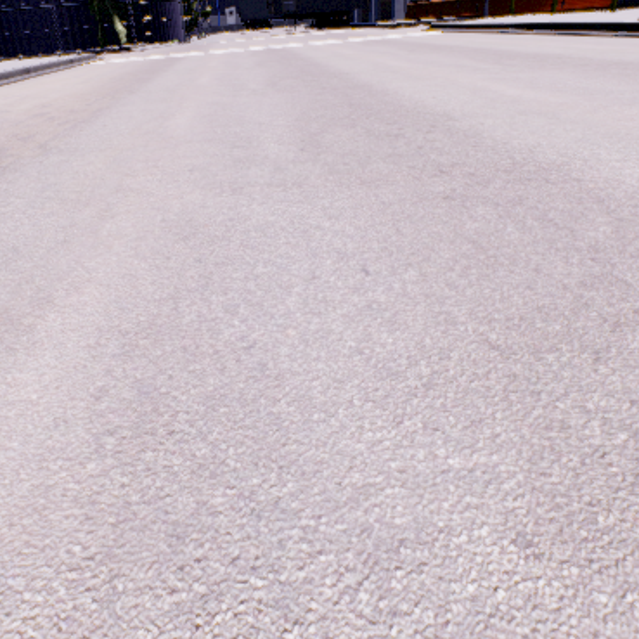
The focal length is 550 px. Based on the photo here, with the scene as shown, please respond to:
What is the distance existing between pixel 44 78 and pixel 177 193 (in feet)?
46.2

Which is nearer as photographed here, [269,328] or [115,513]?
[115,513]

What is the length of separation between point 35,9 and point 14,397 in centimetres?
4158

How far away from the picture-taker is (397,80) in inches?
318

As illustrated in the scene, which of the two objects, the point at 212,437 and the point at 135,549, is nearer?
the point at 135,549

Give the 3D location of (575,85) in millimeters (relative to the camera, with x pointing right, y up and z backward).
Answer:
(2854, 2660, -6473)

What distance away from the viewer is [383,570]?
1.07 m

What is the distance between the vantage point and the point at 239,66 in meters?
13.0

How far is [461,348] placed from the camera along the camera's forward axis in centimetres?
172

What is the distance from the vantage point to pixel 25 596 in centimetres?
100

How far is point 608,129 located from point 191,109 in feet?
15.0

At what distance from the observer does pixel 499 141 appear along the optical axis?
416 centimetres

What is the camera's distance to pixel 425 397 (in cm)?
152

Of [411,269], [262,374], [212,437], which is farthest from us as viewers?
[411,269]

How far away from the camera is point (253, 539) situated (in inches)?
44.2

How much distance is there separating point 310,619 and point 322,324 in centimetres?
100

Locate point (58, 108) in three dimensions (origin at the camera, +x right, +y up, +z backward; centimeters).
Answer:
(-396, 319, -773)

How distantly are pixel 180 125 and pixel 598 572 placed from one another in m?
5.55

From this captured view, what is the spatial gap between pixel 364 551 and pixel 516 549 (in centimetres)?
28

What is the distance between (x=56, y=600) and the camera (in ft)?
3.28

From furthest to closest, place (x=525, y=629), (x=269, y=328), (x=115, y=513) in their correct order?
(x=269, y=328) > (x=115, y=513) > (x=525, y=629)

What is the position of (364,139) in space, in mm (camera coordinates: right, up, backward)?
(350, 1471, -4476)

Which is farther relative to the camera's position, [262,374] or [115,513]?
[262,374]
